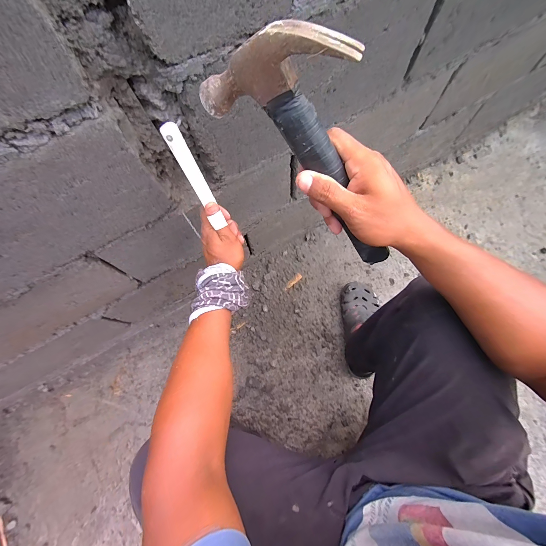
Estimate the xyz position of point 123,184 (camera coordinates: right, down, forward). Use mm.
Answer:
(-204, -121, 365)

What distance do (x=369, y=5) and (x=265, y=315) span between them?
0.73 m

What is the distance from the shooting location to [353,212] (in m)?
0.25

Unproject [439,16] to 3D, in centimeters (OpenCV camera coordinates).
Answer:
(25.9, -39.7, 41.5)

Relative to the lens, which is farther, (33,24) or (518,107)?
(518,107)

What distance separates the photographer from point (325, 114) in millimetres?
473

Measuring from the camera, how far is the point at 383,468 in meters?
0.39

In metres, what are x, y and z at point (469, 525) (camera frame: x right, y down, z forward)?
(0.186, 0.239, 0.253)

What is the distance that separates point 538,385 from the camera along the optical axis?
299 millimetres

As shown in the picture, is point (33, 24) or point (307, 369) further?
point (307, 369)

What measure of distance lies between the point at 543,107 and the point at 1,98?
1.68m

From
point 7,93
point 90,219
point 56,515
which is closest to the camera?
point 7,93

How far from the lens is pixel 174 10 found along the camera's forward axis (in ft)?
0.79

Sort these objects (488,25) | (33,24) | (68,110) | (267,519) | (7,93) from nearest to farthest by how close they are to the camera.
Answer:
(33,24)
(7,93)
(68,110)
(267,519)
(488,25)

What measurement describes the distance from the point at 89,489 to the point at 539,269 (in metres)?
1.58

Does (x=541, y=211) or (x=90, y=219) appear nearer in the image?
(x=90, y=219)

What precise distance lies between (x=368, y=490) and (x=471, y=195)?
3.411 ft

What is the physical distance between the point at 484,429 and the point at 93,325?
0.81 metres

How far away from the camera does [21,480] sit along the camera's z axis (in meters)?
0.76

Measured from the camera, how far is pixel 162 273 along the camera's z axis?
0.65m

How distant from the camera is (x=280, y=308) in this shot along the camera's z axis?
2.867ft

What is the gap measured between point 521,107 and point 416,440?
1358 mm

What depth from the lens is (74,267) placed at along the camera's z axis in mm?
459
